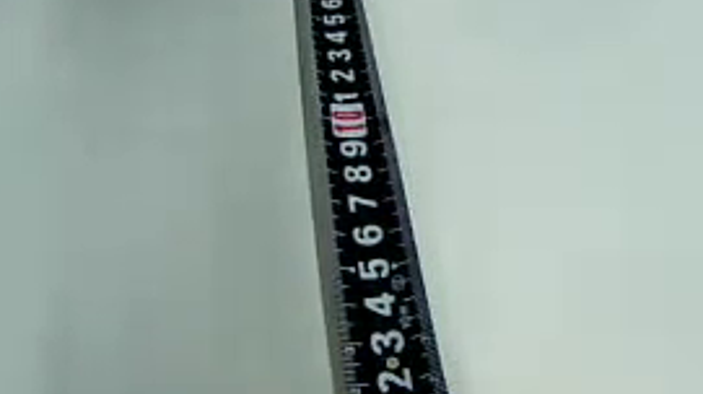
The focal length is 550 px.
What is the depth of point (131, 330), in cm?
14.7
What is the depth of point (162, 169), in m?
0.18
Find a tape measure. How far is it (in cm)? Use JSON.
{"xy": [387, 364], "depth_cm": 12.1}
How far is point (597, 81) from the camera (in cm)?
18.9
